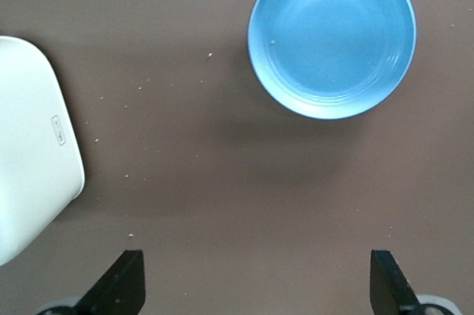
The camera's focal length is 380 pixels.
Prompt: Would packing the white toaster away shrink the tally of items right of the gripper in the camera's view?
Response: No

Prompt: To set a cup down right next to the white toaster, which side of the image should it go on, right or left?
Response: Left

